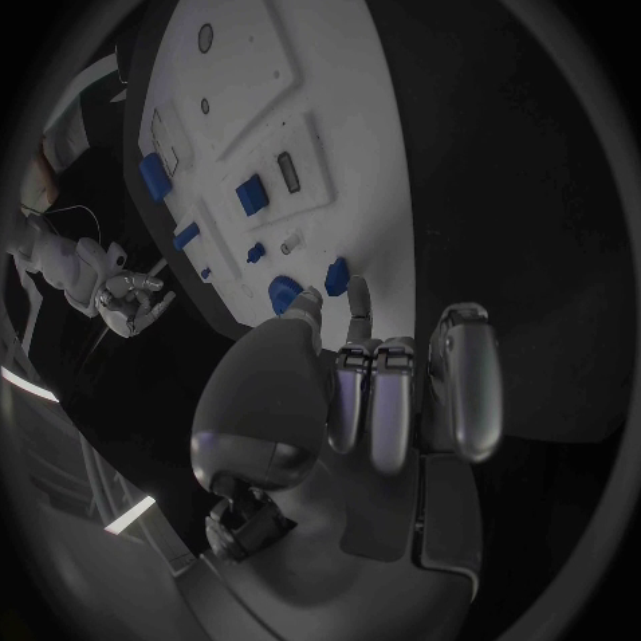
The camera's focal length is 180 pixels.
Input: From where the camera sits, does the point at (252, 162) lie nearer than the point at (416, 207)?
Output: Nope.
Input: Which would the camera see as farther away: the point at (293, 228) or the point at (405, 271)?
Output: point at (293, 228)
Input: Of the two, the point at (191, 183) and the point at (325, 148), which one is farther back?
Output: point at (191, 183)
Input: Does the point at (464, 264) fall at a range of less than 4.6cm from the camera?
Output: Nope.
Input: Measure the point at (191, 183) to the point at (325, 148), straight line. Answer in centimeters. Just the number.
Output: 20.6
